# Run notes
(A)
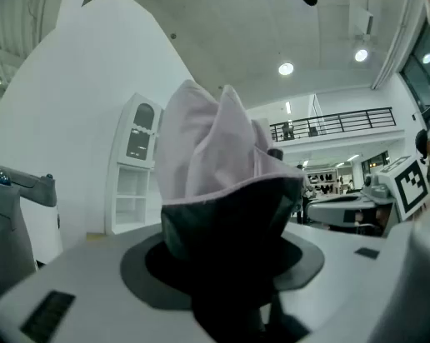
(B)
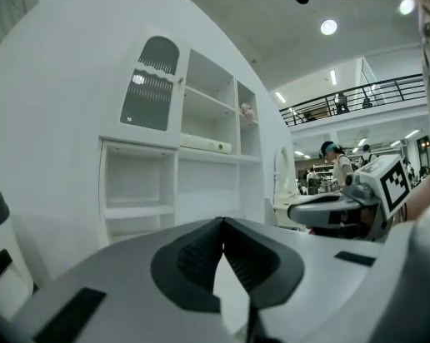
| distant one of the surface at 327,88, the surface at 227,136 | The surface at 327,88. |
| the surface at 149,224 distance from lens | 0.62 m. |
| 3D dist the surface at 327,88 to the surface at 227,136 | 5.30 m. |
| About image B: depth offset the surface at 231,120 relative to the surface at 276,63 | -2.30 m. |
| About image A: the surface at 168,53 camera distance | 1.41 m. |
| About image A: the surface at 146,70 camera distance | 1.16 m. |
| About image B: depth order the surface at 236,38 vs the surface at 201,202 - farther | The surface at 236,38. |
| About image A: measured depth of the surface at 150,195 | 1.29 m. |
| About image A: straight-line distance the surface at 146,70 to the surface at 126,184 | 1.37 m. |
